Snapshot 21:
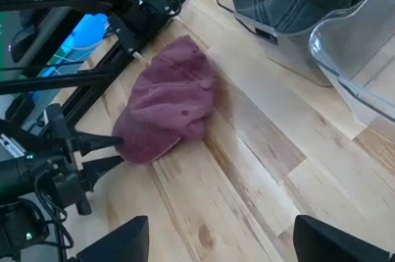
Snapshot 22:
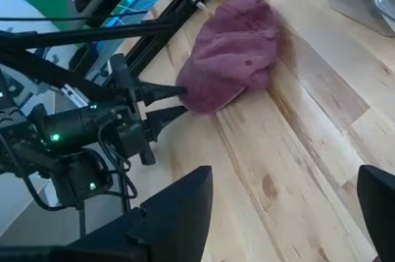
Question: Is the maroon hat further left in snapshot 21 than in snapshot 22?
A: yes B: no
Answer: A

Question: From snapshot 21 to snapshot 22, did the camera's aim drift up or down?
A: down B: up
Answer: A

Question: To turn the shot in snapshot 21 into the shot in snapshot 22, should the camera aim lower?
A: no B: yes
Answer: B

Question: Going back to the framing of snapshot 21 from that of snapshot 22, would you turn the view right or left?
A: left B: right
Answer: B

